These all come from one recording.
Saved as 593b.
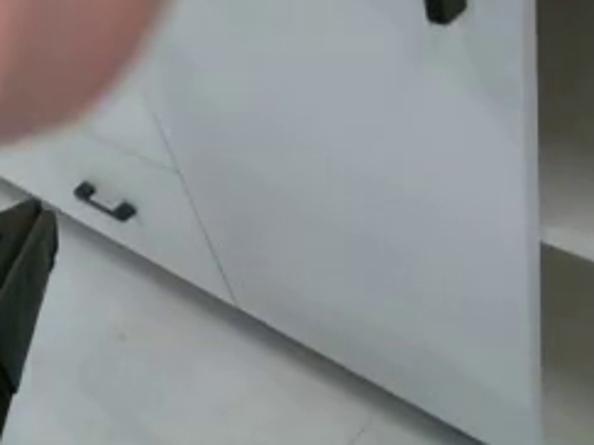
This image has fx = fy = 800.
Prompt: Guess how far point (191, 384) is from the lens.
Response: 39.6 in

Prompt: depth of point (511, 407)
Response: 25.8 in

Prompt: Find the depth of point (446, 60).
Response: 17.7 in

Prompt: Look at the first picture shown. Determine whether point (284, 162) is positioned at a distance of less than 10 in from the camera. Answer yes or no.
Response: no

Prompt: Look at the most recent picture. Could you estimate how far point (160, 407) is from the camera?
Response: 39.2 in

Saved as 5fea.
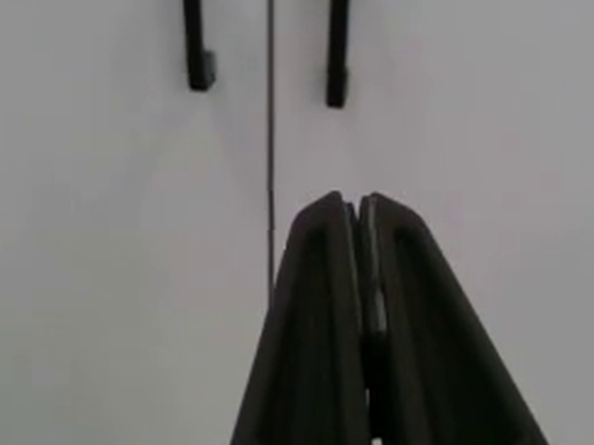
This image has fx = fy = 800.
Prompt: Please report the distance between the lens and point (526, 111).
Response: 17.9 in

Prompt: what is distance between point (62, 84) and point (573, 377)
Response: 15.3 in

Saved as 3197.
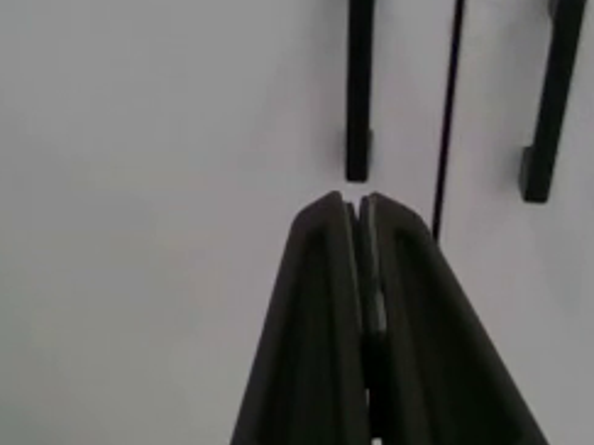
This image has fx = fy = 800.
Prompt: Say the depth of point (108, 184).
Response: 16.2 in

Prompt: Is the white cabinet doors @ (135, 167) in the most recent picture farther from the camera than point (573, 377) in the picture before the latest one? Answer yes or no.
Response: no

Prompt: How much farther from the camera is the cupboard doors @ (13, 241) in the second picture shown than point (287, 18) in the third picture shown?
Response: 8.3 in

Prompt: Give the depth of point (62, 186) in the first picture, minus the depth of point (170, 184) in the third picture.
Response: 27.8 in

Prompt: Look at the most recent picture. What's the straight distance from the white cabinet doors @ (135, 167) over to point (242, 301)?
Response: 3.7 in

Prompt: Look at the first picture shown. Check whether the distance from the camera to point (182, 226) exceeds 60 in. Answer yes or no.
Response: no

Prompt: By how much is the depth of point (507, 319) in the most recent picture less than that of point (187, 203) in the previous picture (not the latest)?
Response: 4.6 in

